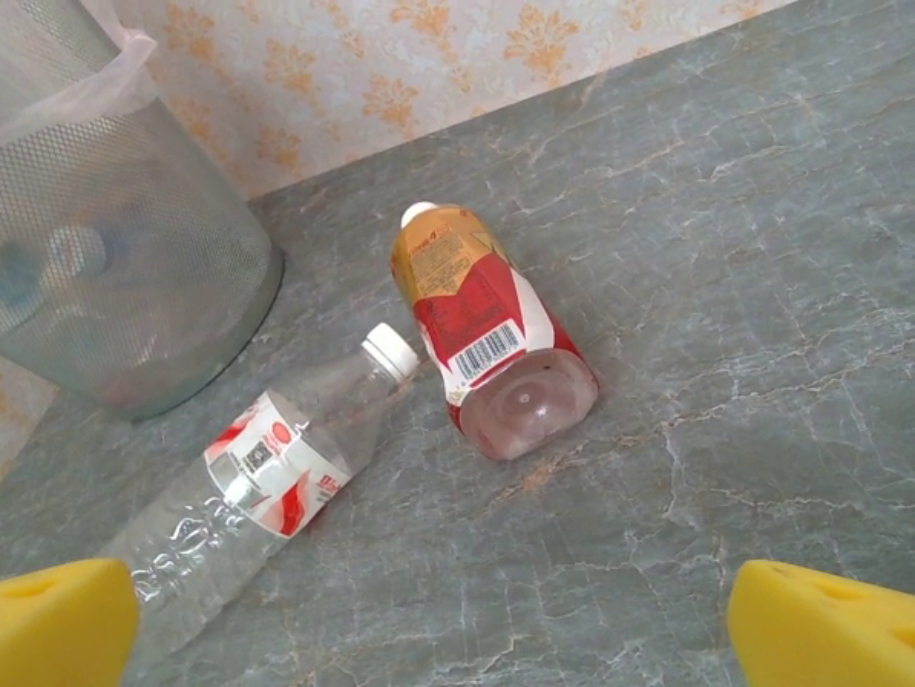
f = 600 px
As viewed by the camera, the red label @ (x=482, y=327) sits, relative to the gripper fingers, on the right.
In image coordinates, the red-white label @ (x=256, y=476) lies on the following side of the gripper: left.
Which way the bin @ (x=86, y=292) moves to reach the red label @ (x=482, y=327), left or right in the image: right.
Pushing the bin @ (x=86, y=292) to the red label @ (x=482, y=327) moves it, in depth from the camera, closer
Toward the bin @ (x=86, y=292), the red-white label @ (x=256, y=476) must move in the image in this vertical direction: up.
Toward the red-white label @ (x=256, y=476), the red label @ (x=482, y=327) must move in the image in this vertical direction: down.
